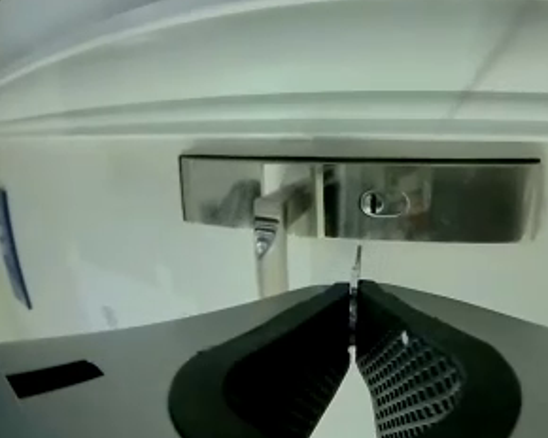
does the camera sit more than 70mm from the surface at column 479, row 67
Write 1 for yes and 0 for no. 1
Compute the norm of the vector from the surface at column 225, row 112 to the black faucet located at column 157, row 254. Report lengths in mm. black faucet not visible
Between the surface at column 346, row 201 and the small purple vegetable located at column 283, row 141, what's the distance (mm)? not found
